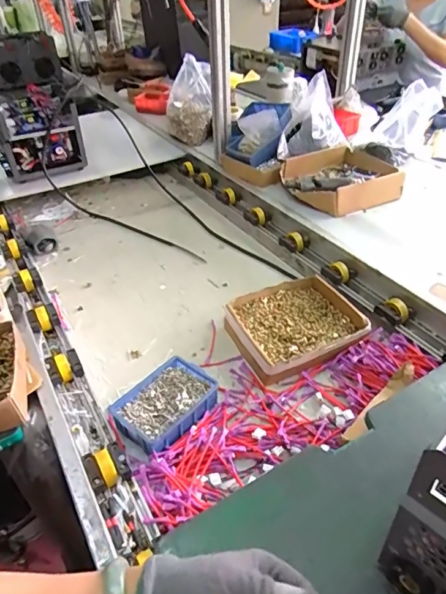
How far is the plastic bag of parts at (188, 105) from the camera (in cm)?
142.4
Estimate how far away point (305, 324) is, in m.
0.790
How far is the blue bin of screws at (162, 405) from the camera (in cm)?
67.7
